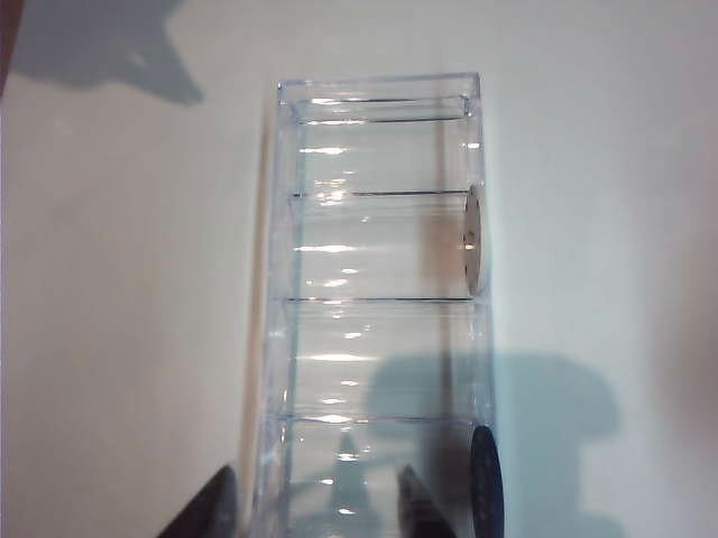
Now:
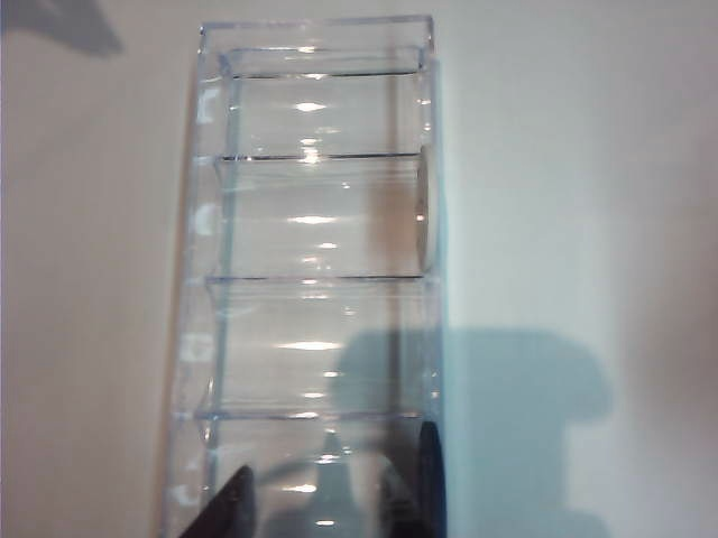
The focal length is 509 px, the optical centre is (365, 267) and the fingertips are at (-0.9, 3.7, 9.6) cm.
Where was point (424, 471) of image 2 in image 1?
[479, 471]
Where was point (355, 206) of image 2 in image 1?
[408, 236]
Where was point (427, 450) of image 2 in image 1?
[483, 452]
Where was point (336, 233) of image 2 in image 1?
[391, 259]
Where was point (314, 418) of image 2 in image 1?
[374, 422]
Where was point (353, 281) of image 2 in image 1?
[408, 302]
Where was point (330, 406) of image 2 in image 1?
[388, 412]
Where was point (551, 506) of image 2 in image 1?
[571, 508]
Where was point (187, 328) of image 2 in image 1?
[265, 343]
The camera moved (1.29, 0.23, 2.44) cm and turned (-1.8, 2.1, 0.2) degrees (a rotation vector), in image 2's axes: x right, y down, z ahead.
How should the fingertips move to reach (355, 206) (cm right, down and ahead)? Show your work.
Match in image 1: (408, 236)
Lens distortion: small
Without the rotation = (408, 236) rotated by (1.8, -2.1, -0.2) degrees = (389, 220)
Shift in x = 389 - 355 = 34 px
Pixels from centre = 389 - 365 = 24 px
Depth = (focal length · move right - pixels from centre · move ahead) / shift = (509 · 1.29 - 24 · 2.44) / 34 = (656.61 - 58.56) / 34 = 598.05 / 34 = 17.6 cm
Right of the camera = (x - centre x) · depth / focal length = (355 - 365) · 17.6 / 509 = -0.3 cm
Down from the camera = (y - centre y) · depth / focal length = (206 - 267) · 17.6 / 509 = -2.1 cm
From the fingertips = (right, down, depth) - fingertips = (-0.3, -2.1, 17.6) - (-0.9, 3.7, 9.6) = (0.6, -5.8, 8.0) cm
If I closed now, would that point be between the fingertips? no
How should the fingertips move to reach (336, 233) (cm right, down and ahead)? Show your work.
Match in image 1: (391, 259)
Lens distortion: small
Without the rotation = (391, 259) rotated by (1.8, -2.1, -0.2) degrees = (372, 243)
Shift in x = 372 - 336 = 36 px
Pixels from centre = 372 - 365 = 7 px
Depth = (focal length · move right - pixels from centre · move ahead) / shift = (509 · 1.29 - 7 · 2.44) / 36 = (656.61 - 17.08) / 36 = 639.53 / 36 = 17.8 cm
Right of the camera = (x - centre x) · depth / focal length = (336 - 365) · 17.8 / 509 = -1.0 cm
Down from the camera = (y - centre y) · depth / focal length = (233 - 267) · 17.8 / 509 = -1.2 cm
From the fingertips = (right, down, depth) - fingertips = (-1.0, -1.2, 17.8) - (-0.9, 3.7, 9.6) = (-0.1, -4.9, 8.2) cm
If I closed now, would that point be between the fingertips? no
